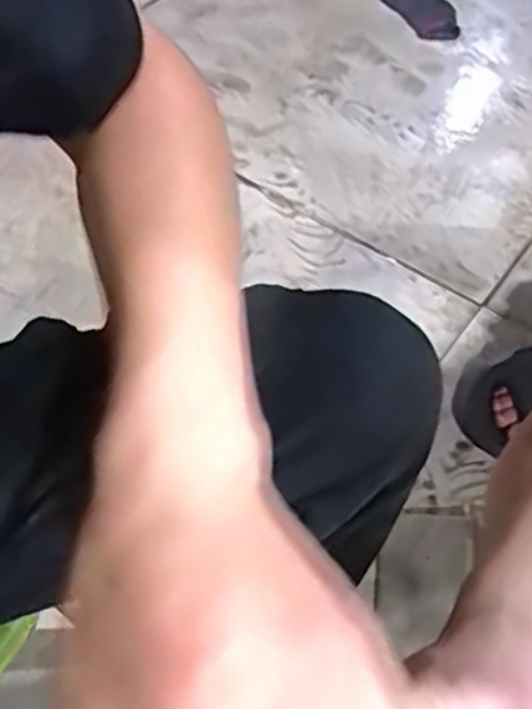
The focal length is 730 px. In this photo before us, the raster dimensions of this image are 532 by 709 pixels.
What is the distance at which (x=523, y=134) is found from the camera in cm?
124.5

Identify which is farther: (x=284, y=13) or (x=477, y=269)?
(x=284, y=13)

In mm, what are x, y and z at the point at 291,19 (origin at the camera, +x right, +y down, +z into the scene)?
(49, -622, 1453)

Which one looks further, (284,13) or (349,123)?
(284,13)

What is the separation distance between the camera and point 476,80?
134.3 centimetres

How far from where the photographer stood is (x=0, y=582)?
0.37 m

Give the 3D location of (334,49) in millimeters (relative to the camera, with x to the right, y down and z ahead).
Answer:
(124, -543, 1389)

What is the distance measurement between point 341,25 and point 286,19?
11.9cm

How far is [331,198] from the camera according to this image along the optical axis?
112.0cm

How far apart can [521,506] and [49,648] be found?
50.3 cm

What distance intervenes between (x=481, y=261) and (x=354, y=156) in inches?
11.50

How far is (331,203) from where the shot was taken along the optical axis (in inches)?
44.06

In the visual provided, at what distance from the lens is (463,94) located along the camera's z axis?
1336 mm

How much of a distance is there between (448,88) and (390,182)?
0.30 m

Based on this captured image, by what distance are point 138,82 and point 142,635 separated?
23.6 cm

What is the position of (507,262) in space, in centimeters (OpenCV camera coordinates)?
(33.9, -12.5, 104.5)

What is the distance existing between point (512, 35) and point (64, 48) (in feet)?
4.45

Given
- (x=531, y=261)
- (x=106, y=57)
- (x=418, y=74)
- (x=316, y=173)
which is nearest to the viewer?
(x=106, y=57)

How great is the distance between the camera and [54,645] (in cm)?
68.9

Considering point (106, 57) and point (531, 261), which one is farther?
point (531, 261)

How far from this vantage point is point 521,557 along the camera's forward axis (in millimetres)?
351

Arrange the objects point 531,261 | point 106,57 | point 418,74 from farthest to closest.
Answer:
point 418,74
point 531,261
point 106,57

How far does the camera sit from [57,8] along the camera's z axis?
262mm
